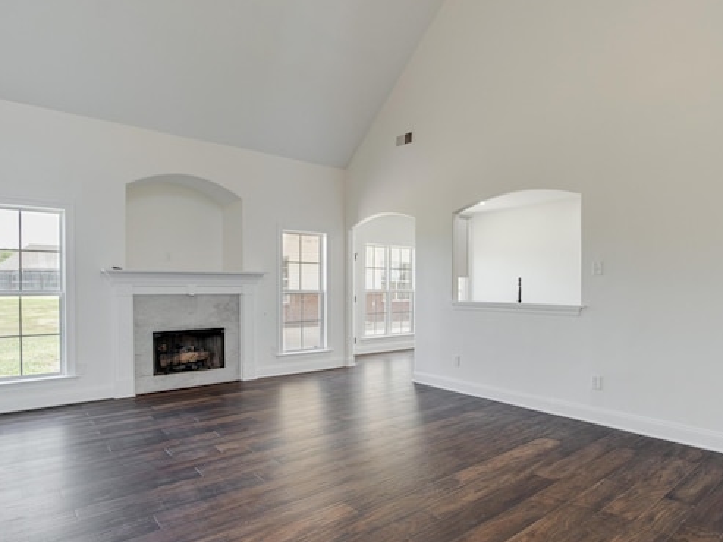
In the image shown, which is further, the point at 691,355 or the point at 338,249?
the point at 338,249

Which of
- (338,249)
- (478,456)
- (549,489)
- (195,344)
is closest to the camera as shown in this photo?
(549,489)

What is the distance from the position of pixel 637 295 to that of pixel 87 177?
18.4ft

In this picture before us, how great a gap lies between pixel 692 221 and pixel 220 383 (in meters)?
5.35

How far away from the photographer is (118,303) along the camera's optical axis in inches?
205

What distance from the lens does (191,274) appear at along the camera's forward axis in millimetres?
5707

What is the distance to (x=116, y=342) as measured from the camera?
17.0 feet

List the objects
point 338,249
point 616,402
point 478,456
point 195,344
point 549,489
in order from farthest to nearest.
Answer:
point 338,249, point 195,344, point 616,402, point 478,456, point 549,489

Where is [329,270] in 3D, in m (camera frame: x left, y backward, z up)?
(0.49, -7.06, 0.01)

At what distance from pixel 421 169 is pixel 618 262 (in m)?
2.67

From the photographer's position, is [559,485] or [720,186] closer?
[559,485]

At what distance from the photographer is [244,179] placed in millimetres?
6274

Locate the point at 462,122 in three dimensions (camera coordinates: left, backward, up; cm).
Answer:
(-118, -546, 173)

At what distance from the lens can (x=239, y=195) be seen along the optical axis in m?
6.23

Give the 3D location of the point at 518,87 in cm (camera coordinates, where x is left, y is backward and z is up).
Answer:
(-164, -492, 192)

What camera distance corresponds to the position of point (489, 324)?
207 inches

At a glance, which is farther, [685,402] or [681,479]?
[685,402]

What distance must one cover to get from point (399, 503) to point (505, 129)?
3.94 meters

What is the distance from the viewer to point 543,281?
7.73m

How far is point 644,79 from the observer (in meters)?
4.00

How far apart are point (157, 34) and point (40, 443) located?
3.87 metres

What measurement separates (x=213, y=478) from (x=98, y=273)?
312 cm

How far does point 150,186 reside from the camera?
6.12 meters
